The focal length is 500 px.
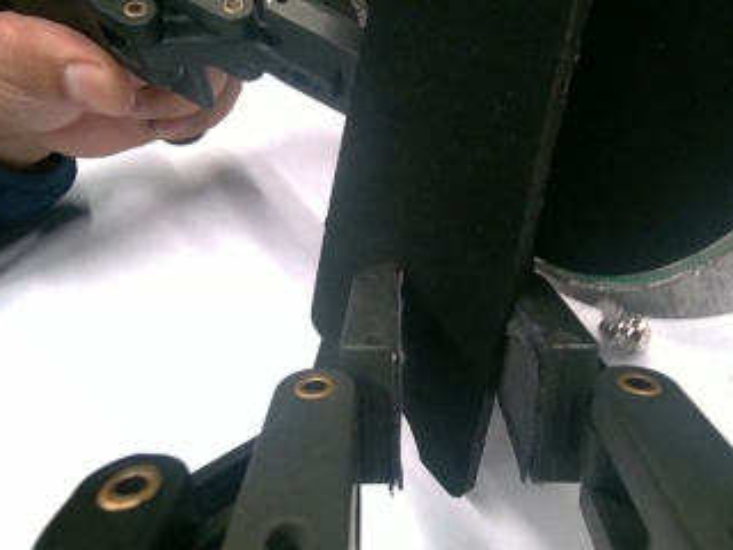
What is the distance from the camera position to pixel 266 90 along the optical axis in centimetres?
30.3

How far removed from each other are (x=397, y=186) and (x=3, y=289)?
0.236 meters

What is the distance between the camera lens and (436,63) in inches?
4.16

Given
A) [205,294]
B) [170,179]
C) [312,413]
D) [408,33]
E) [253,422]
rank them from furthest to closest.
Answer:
[170,179] > [205,294] > [253,422] > [408,33] > [312,413]

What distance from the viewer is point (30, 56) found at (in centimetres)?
16.6

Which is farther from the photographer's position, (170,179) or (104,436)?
(170,179)

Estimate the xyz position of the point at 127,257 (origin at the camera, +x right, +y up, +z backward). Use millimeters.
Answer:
(-109, 8, -236)

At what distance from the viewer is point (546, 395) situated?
7.0 cm

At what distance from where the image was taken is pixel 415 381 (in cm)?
9.9

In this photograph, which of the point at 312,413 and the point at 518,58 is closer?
the point at 312,413

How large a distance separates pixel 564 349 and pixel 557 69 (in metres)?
0.047

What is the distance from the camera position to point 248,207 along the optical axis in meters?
0.232

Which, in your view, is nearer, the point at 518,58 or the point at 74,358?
the point at 518,58

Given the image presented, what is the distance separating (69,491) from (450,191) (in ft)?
0.509

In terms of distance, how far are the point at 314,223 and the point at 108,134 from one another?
99 millimetres

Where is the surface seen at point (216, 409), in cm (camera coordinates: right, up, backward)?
(-4.8, -4.3, -16.4)

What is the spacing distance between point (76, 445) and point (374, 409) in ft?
0.474

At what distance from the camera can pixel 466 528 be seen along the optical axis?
0.118 metres

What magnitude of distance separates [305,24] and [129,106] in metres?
0.069

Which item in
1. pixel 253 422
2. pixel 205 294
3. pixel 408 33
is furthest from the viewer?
pixel 205 294

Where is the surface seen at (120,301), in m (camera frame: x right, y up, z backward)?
(-0.103, -0.011, -0.217)

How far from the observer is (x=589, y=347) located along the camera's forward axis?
6.8cm

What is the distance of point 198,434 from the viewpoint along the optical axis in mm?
161
